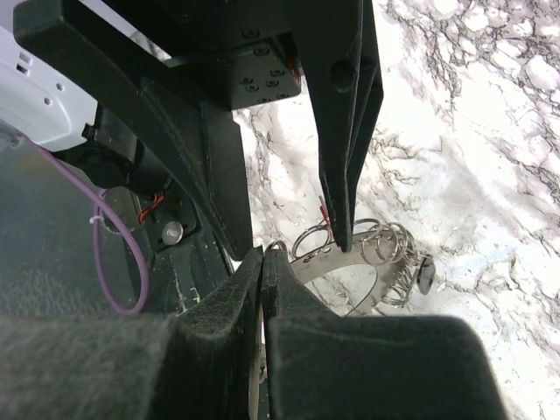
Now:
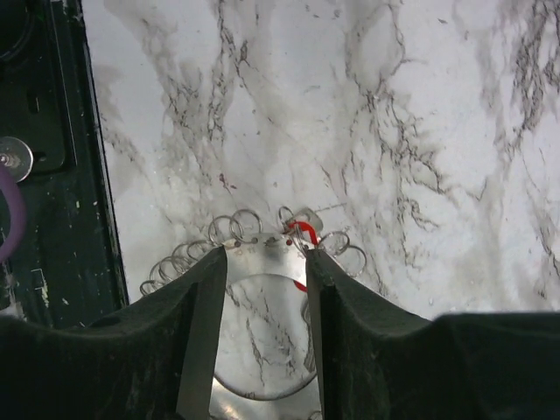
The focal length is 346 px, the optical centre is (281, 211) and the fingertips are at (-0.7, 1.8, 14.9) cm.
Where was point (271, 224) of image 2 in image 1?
[310, 218]
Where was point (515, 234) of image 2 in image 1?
[481, 161]
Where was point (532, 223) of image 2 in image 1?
[491, 149]
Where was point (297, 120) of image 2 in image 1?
[306, 157]
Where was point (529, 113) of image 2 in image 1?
[452, 87]
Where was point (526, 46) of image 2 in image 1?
[430, 56]
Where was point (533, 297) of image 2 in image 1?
[521, 197]
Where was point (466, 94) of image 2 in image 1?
[403, 97]
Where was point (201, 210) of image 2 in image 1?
[268, 225]
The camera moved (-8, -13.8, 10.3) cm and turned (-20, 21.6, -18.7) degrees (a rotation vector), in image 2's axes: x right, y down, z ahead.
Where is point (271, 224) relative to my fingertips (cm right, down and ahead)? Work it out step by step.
Match in image 1: (310, 218)
Lens distortion: small
Without the rotation = (310, 218) rotated by (20, -21.6, 18.7) degrees = (193, 78)
Disparity in y = 78 - 224 = -146 px
Pixels from centre = 78 - 211 = -133 px
Depth = (focal length * move down - pixels from centre * move ahead) / disparity = (346 * (-13.8) - (-133) * 10.3) / (-146) = (-4774.8 - (-1369.9)) / (-146) = -3404.9 / (-146) = 23.3 cm
Right of the camera = (x - centre x) * depth / focal length = (271 - 281) * 23.3 / 346 = -0.7 cm
Down from the camera = (y - centre y) * depth / focal length = (224 - 211) * 23.3 / 346 = 0.9 cm
From the fingertips = (right, down, depth) - fingertips = (-0.7, 0.9, 23.3) - (-0.7, 1.8, 14.9) = (0.0, -0.9, 8.4) cm
Between the fingers? no
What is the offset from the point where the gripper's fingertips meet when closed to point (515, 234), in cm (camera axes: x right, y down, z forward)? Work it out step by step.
Match in image 1: (481, 161)
Lens distortion: small
Without the rotation = (481, 161) rotated by (20, -21.6, 18.7) degrees = (366, 89)
Disparity in x = 366 - 515 = -149 px
Pixels from centre = 366 - 281 = 85 px
Depth = (focal length * move right - pixels from centre * move ahead) / disparity = (346 * (-8) - 85 * 10.3) / (-149) = (-2768 - 875.5) / (-149) = -3643.5 / (-149) = 24.5 cm
Right of the camera ≈ 16.8 cm
Down from the camera ≈ 1.7 cm
From the fingertips = (right, down, depth) - fingertips = (16.8, 1.7, 24.5) - (-0.7, 1.8, 14.9) = (17.5, -0.1, 9.6) cm
Between the fingers? no
